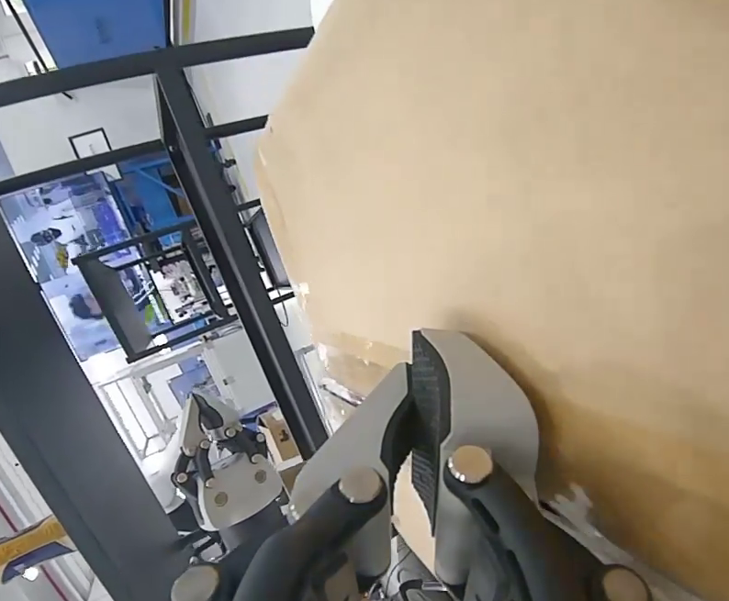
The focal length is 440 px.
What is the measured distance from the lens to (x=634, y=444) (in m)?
0.071

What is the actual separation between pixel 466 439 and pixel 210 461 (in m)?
0.379

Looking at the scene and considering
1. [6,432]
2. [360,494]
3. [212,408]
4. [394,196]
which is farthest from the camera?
[6,432]

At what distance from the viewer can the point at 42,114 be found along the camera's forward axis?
126.88 inches

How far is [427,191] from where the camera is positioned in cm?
10.4

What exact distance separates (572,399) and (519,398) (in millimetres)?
12

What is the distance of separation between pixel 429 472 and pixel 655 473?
5.1cm

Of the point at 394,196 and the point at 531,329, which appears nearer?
the point at 531,329

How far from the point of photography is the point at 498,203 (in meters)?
0.083

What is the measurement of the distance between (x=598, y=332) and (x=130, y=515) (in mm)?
860

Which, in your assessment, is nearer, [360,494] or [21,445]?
[360,494]

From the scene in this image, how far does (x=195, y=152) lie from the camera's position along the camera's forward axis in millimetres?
619

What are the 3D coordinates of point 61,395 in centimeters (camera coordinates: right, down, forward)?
(-45.5, 14.7, 71.6)

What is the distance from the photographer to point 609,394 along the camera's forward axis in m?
0.073

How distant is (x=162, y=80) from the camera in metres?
0.612

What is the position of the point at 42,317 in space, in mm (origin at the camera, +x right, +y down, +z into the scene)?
(-528, 32, 796)

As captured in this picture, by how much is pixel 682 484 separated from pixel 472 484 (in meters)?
0.035

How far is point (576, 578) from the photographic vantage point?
60mm

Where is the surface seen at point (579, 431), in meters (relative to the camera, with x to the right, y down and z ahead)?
(0.043, 0.027, 0.083)

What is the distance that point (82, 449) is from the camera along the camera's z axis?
692mm

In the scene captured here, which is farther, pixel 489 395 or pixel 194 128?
pixel 194 128

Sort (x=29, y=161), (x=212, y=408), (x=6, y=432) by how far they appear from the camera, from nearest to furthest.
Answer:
(x=212, y=408)
(x=6, y=432)
(x=29, y=161)

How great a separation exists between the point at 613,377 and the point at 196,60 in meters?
0.688
